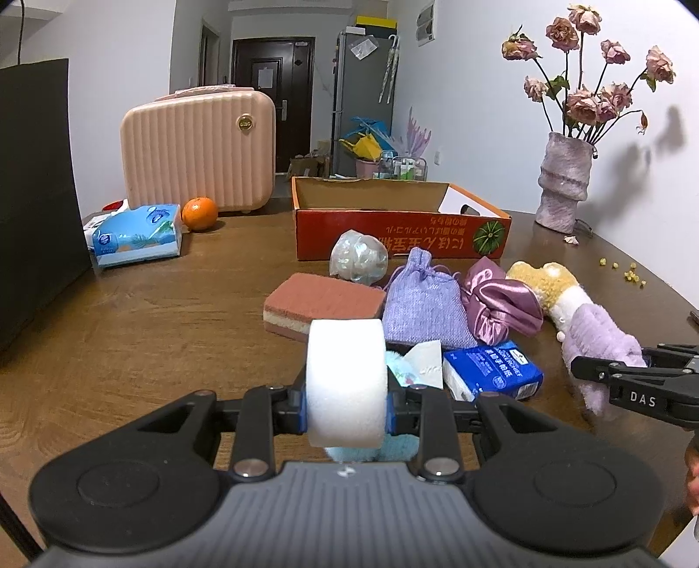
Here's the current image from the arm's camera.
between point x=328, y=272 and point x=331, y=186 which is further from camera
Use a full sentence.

Of the two, point x=328, y=272 and point x=331, y=186, the farther is point x=331, y=186.

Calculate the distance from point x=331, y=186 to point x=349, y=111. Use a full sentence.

The segment joining point x=331, y=186 and point x=349, y=111 has a length of 8 feet.

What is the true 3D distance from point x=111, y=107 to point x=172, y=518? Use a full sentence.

From point x=111, y=107 to point x=172, y=518 it is 10 feet.

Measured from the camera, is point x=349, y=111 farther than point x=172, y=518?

yes

